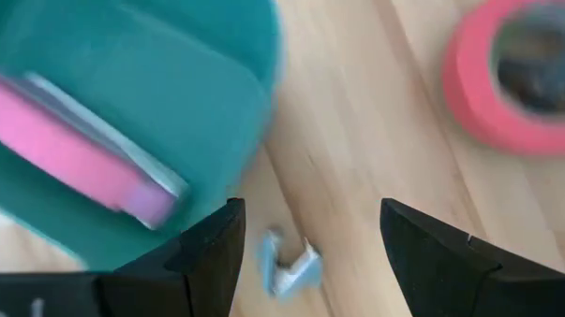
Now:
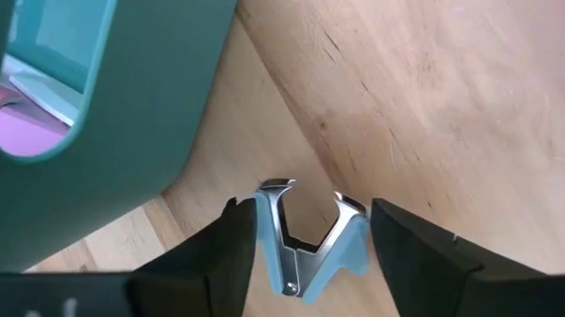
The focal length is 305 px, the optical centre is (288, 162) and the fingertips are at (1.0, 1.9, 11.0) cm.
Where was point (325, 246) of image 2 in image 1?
[295, 269]
